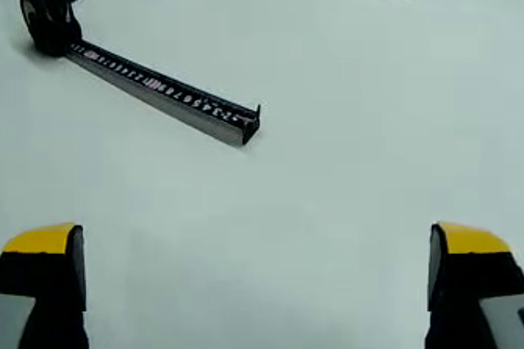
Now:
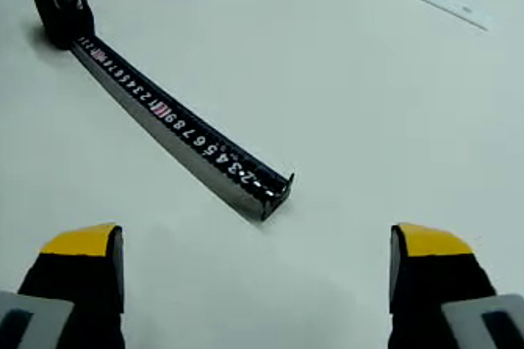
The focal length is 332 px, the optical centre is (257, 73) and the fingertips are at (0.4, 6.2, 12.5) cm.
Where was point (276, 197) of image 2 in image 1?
[251, 125]
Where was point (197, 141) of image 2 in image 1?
[186, 99]
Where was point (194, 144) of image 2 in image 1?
[185, 102]
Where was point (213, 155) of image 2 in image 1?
[199, 107]
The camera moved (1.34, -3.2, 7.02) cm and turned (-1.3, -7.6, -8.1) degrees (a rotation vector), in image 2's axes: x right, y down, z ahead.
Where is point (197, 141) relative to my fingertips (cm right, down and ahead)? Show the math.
In image 1: (186, 99)
Lens distortion: small
Without the rotation = (186, 99) rotated by (1.3, 7.6, 8.1) degrees = (229, 84)
Parallax in y = 84 - 141 = -57 px
Pixels from centre = 84 - 73 = 11 px
Depth = (focal length · move down - pixels from centre · move ahead) / parallax = (332 · (-3.2) - 11 · 7.02) / (-57) = (-1062.4 - 77.22) / (-57) = -1139.62 / (-57) = 20.0 cm
Right of the camera = (x - centre x) · depth / focal length = (197 - 257) · 20.0 / 332 = -3.6 cm
Down from the camera = (y - centre y) · depth / focal length = (141 - 73) · 20.0 / 332 = 4.1 cm
Offset = (right, down, depth) - fingertips = (-3.6, 4.1, 20.0) - (0.4, 6.2, 12.5) = (-4.0, -2.1, 7.5) cm
Between the fingers? no
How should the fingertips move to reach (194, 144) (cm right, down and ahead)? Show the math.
In image 1: (185, 102)
Lens distortion: small
Without the rotation = (185, 102) rotated by (1.3, 7.6, 8.1) degrees = (227, 87)
Parallax in y = 87 - 144 = -57 px
Pixels from centre = 87 - 73 = 14 px
Depth = (focal length · move down - pixels from centre · move ahead) / parallax = (332 · (-3.2) - 14 · 7.02) / (-57) = (-1062.4 - 98.28) / (-57) = -1160.68 / (-57) = 20.4 cm
Right of the camera ≈ -4.0 cm
Down from the camera ≈ 4.5 cm
Offset = (right, down, depth) - fingertips = (-4.0, 4.5, 20.4) - (0.4, 6.2, 12.5) = (-4.4, -1.7, 7.9) cm
Between the fingers? no
